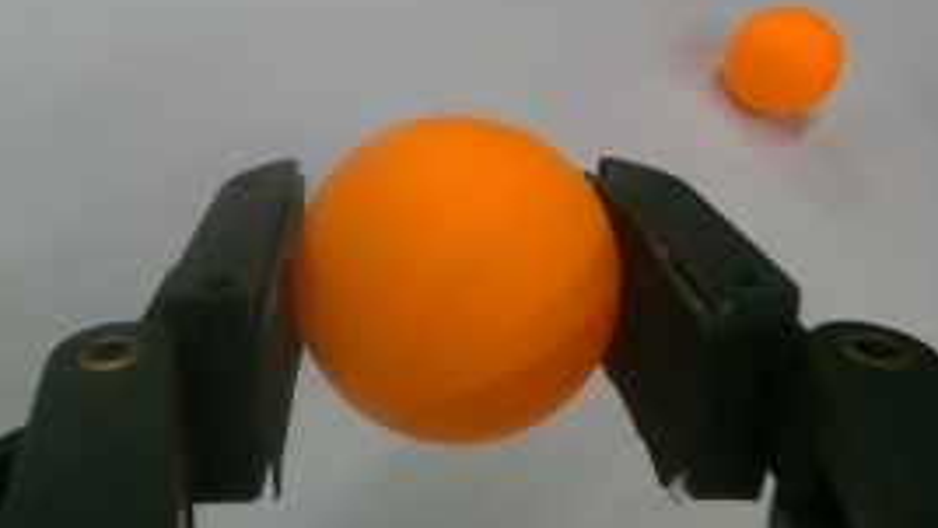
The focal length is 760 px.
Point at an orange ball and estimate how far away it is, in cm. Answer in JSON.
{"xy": [453, 260], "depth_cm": 6.8}
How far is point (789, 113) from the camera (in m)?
0.28
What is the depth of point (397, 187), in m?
0.07
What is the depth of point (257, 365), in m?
0.07
